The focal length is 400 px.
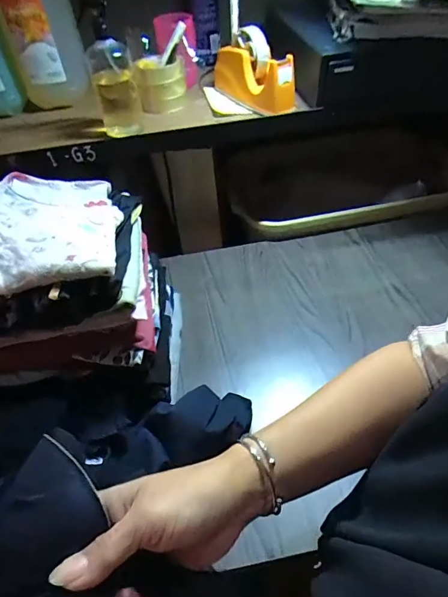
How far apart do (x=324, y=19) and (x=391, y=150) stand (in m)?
0.406

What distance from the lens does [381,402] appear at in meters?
0.313

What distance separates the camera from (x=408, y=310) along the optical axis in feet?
2.492

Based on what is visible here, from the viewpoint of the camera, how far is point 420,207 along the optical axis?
0.904 meters

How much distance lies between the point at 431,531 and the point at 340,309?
58.6 cm

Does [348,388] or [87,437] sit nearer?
[348,388]

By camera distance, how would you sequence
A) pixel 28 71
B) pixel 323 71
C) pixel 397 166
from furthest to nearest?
pixel 397 166 > pixel 28 71 > pixel 323 71

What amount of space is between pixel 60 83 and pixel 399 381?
2.653ft

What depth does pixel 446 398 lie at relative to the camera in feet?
0.773

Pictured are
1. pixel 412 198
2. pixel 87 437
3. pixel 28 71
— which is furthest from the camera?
pixel 412 198

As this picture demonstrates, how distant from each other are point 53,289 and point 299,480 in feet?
1.007

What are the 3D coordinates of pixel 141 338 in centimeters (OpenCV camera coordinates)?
(-10.8, 5.2, 51.5)

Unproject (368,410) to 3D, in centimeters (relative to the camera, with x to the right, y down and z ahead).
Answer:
(11.3, 8.8, 30.9)

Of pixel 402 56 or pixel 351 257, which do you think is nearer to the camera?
pixel 402 56

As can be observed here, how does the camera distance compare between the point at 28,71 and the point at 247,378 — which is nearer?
the point at 247,378

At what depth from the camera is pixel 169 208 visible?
947 mm

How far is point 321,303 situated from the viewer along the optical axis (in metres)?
0.780

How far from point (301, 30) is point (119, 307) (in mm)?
791

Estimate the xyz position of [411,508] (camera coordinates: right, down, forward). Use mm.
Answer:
(108, 121, 228)

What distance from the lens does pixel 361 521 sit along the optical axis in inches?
10.72

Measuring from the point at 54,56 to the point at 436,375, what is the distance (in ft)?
2.693

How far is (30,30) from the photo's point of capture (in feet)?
2.292

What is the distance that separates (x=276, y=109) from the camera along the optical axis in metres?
0.739
